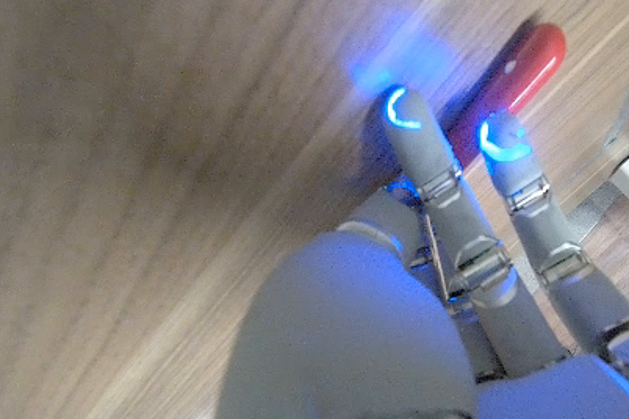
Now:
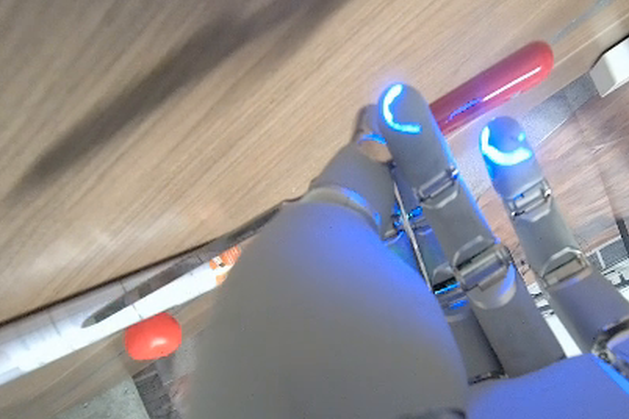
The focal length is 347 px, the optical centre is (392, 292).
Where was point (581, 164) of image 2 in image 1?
[625, 258]
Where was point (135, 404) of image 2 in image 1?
out of view
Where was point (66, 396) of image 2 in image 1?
out of view
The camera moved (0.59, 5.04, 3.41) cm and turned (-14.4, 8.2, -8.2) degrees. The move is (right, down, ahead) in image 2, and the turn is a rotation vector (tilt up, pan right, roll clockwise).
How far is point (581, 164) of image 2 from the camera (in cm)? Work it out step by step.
Same point in image 1: (625, 258)
Lens distortion: small, but non-square pixels can throw off triangulation
Depth ≈ 66.5 cm
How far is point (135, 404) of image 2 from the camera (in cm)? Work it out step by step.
Same point in image 1: out of view, so can't triangulate
Depth ≈ 98.8 cm
